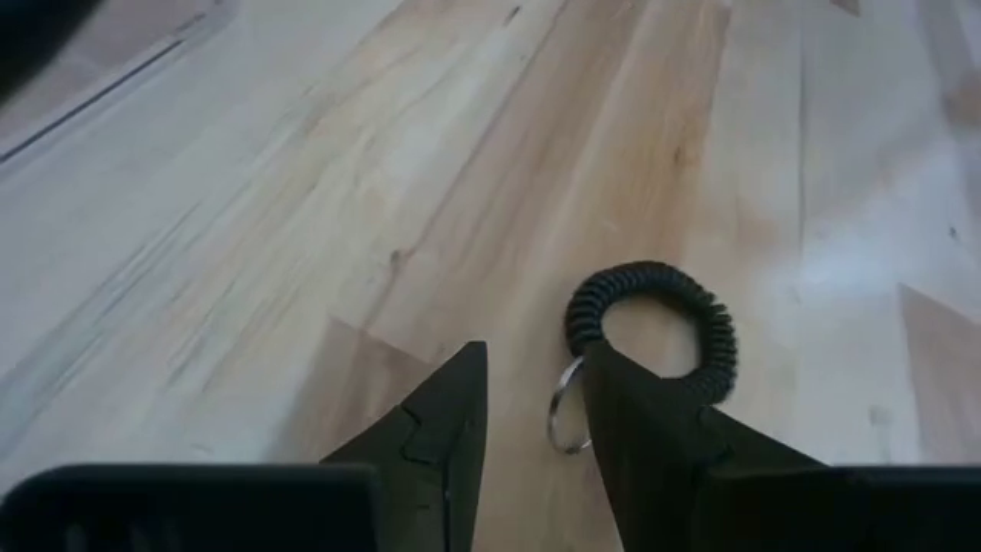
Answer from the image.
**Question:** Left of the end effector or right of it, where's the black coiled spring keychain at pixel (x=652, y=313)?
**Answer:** right

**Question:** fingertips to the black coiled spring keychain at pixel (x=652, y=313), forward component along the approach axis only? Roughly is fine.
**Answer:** about 4 cm

